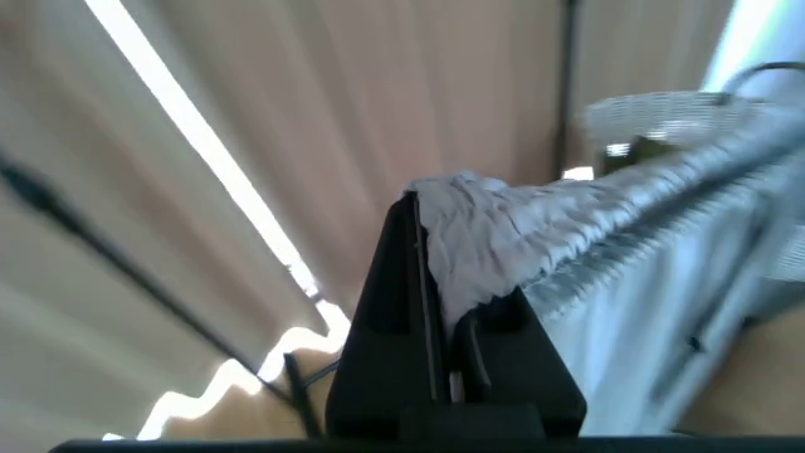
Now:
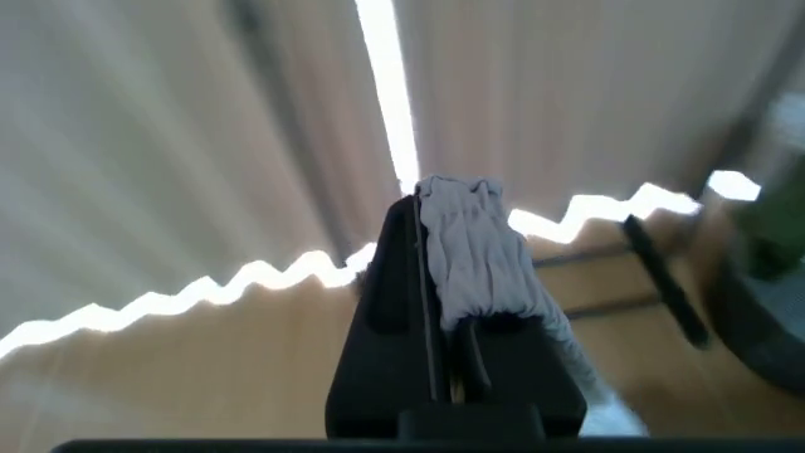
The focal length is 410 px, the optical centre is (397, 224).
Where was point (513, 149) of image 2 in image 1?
[384, 206]
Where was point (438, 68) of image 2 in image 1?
[281, 161]
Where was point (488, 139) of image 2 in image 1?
[356, 206]
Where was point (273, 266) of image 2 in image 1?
[186, 392]
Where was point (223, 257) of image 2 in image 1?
[124, 404]
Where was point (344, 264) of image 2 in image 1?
[261, 364]
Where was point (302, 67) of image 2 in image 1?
[141, 199]
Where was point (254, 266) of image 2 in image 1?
[167, 399]
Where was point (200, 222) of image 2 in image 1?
[83, 379]
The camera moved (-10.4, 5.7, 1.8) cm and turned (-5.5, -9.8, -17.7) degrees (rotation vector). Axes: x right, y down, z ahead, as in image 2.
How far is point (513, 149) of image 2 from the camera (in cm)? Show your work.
Same point in image 1: (384, 206)
Lens distortion: small
Without the rotation = (384, 206) rotated by (5.5, 9.8, 17.7) degrees = (466, 174)
Parallax in x = 466 - 513 = -47 px
Pixels from centre = 466 - 397 = 69 px
Depth = (focal length * move right - pixels from centre * move ahead) / parallax = (410 * (-10.4) - 69 * 1.8) / (-47) = (-4264 - 124.2) / (-47) = -4388.2 / (-47) = 93.4 cm
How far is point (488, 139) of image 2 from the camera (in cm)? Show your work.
Same point in image 1: (356, 206)
Lens distortion: small
Without the rotation = (356, 206) rotated by (5.5, 9.8, 17.7) degrees = (439, 166)
Parallax in x = 439 - 488 = -49 px
Pixels from centre = 439 - 397 = 42 px
Depth = (focal length * move right - pixels from centre * move ahead) / parallax = (410 * (-10.4) - 42 * 1.8) / (-49) = (-4264 - 75.6) / (-49) = -4339.6 / (-49) = 88.6 cm
